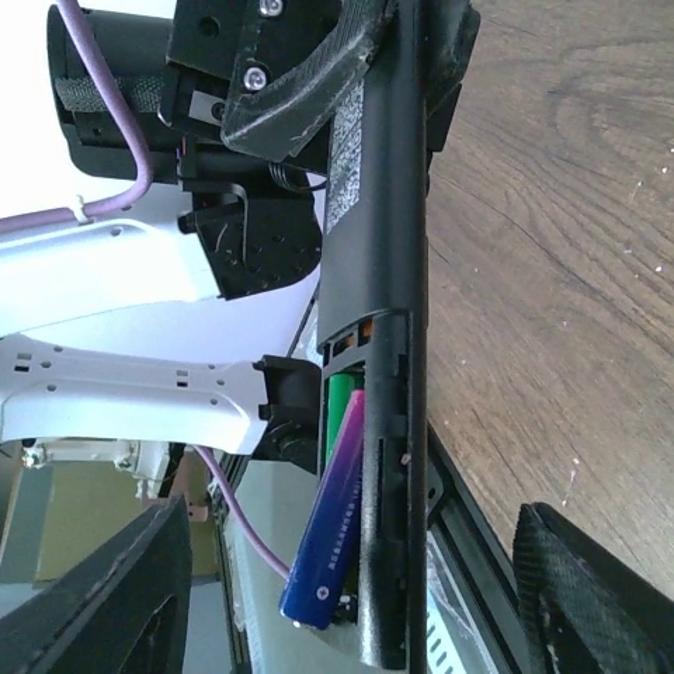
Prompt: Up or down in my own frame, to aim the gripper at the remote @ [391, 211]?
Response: Up.

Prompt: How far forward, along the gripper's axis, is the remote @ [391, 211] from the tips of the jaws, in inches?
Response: Approximately 1.5 in.

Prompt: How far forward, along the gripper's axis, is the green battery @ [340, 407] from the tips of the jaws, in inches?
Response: Approximately 1.0 in.

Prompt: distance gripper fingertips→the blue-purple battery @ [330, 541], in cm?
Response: 0.8 cm.

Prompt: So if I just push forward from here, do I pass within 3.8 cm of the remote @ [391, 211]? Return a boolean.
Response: false

